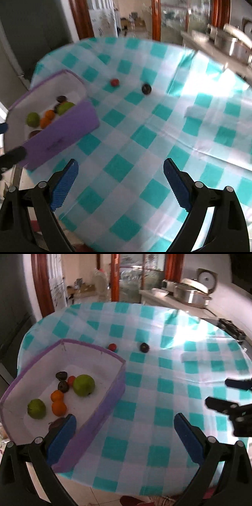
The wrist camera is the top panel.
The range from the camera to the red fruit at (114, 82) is 449 mm.
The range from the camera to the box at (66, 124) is 263 mm.
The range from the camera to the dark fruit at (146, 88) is 409 mm.
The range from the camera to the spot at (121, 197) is 242 mm.
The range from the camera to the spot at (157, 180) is 259 mm.
